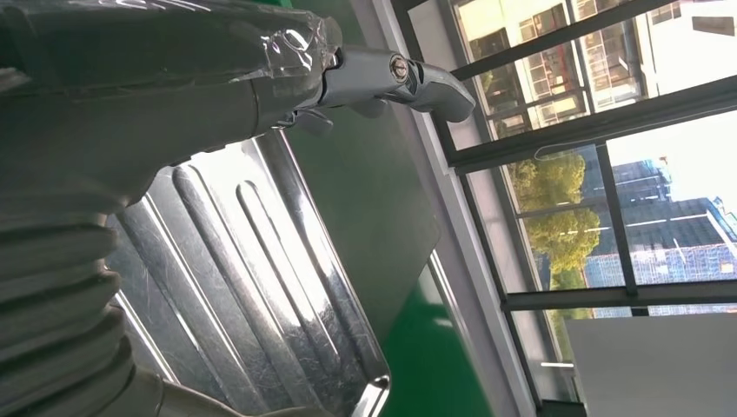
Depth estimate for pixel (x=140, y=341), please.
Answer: Roughly 0.232m
